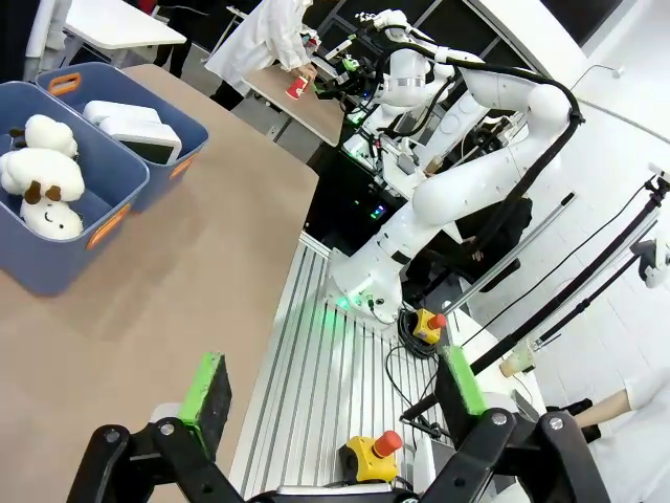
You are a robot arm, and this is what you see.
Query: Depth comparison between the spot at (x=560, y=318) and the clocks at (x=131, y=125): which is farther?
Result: spot at (x=560, y=318)
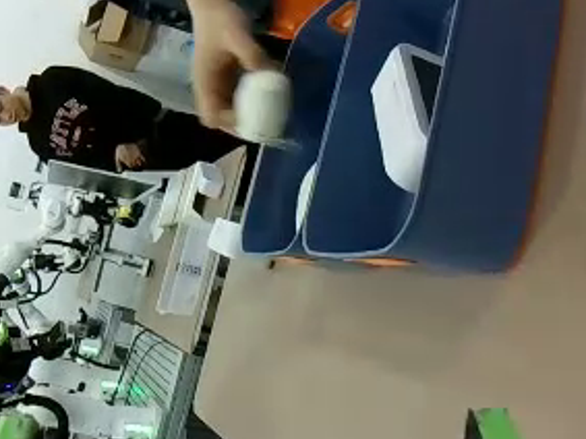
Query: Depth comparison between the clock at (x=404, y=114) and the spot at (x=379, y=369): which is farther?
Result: spot at (x=379, y=369)
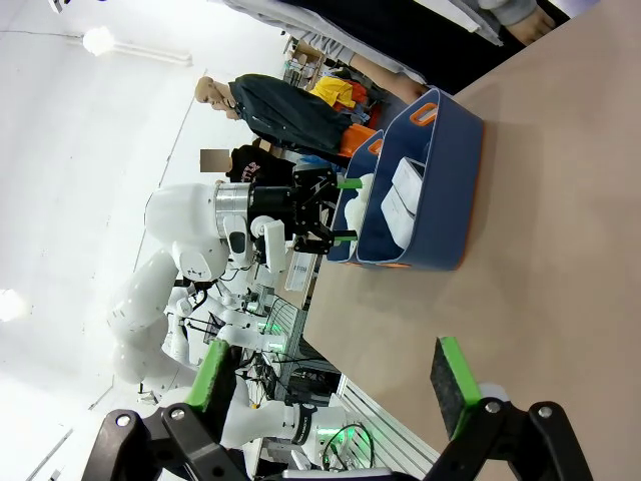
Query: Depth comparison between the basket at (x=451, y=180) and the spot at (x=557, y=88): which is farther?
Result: basket at (x=451, y=180)
